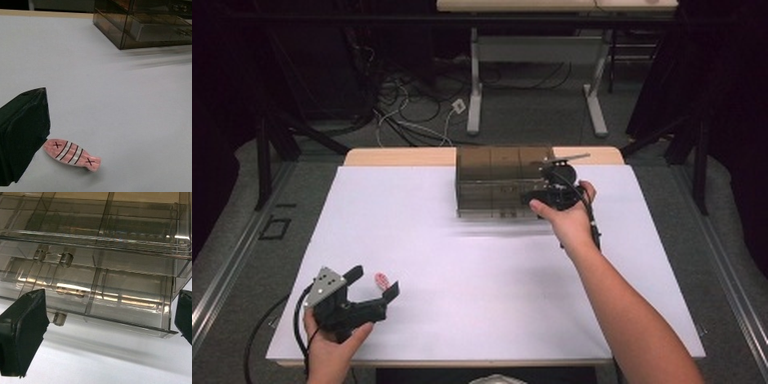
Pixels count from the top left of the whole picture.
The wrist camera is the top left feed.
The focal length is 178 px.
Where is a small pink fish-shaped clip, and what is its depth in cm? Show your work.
Position in the image: (73, 154)
Endpoints: (68, 165), (75, 144)
Apparent size = √((75 − 68)² + (165 − 144)²) = 22 px
Actual size ≈ 1.9 cm
Distance from the camera = focal length × actual size ÷ apparent size = 178 × 1.9 ÷ 22 = 15.4 cm
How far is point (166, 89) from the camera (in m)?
0.28
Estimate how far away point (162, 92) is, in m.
0.27
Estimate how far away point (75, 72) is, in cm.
25.8
